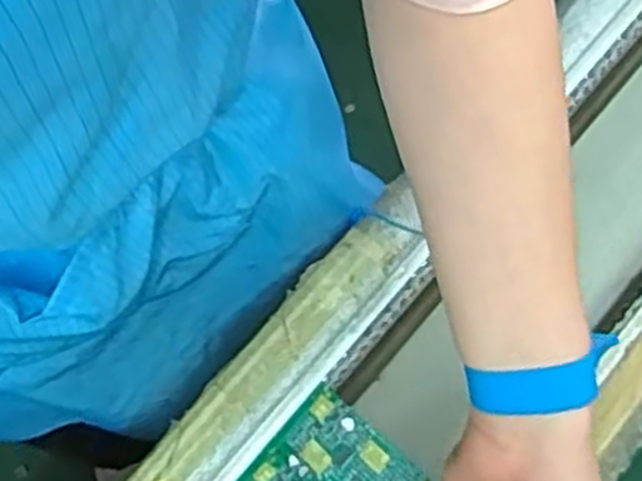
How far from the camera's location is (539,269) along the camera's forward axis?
0.363 metres

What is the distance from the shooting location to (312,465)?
526mm

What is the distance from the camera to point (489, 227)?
357mm

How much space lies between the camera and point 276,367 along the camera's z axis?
1.758ft

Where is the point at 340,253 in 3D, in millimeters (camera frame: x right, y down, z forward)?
(13, 8, 554)

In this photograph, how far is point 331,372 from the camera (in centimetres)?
54.3

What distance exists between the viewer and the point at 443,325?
0.828m

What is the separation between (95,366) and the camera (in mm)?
633

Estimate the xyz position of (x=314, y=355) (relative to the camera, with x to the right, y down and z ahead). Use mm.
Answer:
(-3, 68, 538)

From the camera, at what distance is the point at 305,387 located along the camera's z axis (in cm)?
53.7

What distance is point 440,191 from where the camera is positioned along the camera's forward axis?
37.1 centimetres

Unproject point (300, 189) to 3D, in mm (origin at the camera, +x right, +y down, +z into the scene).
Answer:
(-12, -32, 555)
